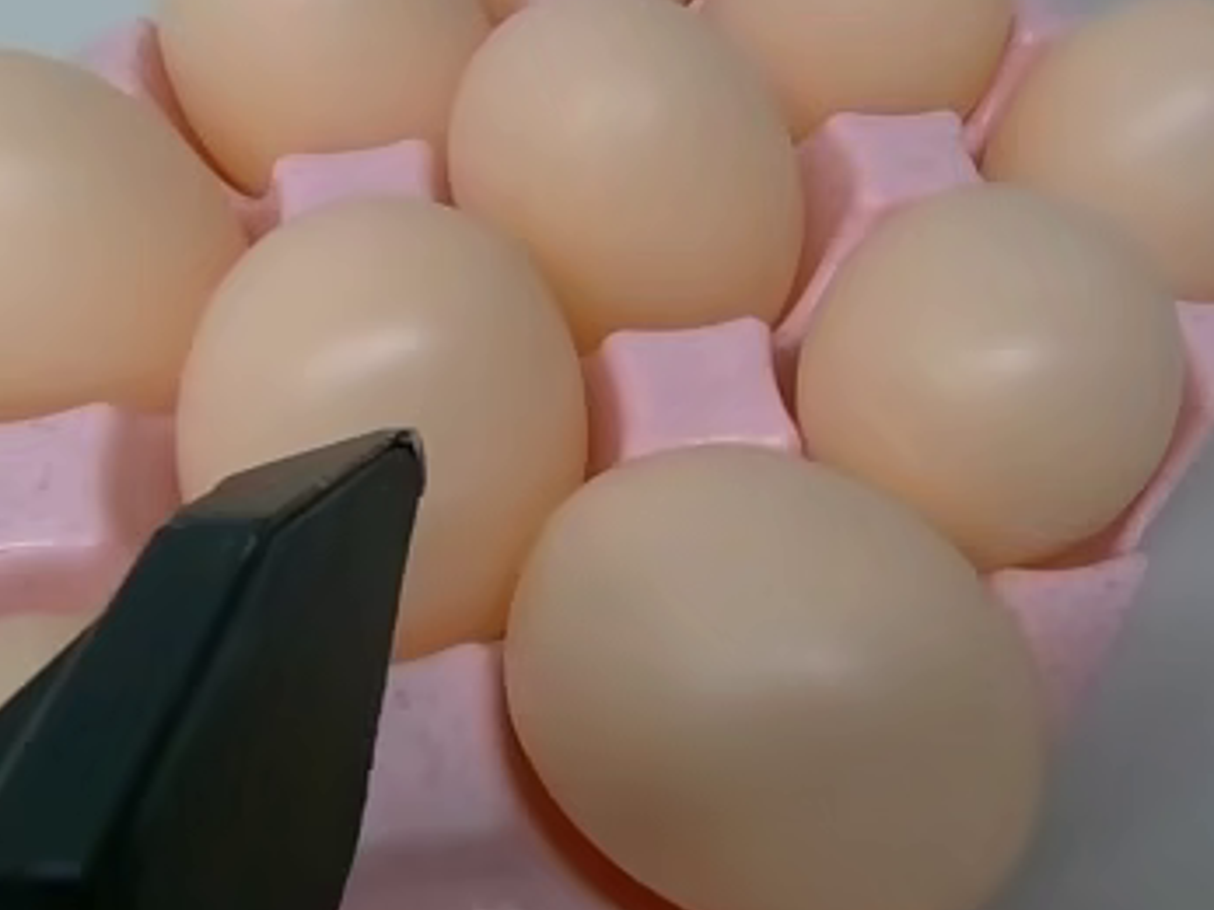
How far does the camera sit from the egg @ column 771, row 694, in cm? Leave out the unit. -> 10.3
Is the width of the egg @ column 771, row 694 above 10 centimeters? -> Nope.
